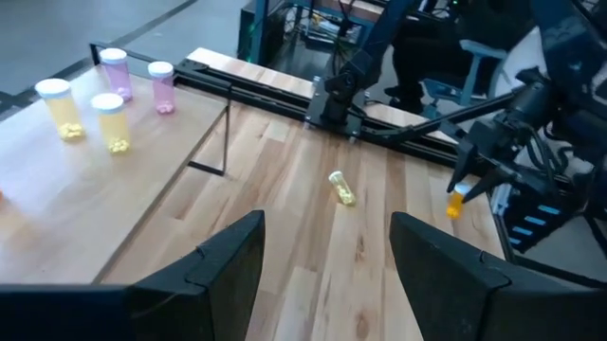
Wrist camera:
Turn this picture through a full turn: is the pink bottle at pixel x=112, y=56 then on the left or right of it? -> left
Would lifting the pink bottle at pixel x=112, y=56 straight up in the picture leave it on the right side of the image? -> no
